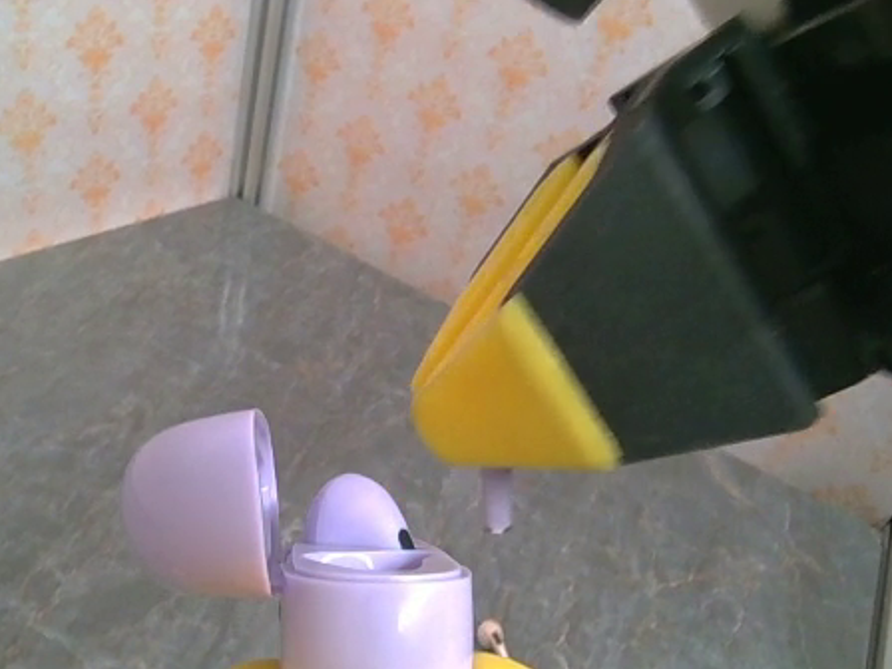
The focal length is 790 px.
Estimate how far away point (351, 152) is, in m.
0.824
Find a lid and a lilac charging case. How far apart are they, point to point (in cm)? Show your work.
Lid: pixel (200, 488), depth ≈ 7.9 cm
Lilac charging case: pixel (377, 612), depth ≈ 7.3 cm
Gap across the image ≈ 2.1 cm
Depth gap = 7.9 − 7.3 = 0.6 cm
Total distance = √(gap across the image² + depth gap²) = √(2.1² + 0.6²) = 2.2 cm
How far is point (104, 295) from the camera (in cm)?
65.0
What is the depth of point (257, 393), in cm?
58.9
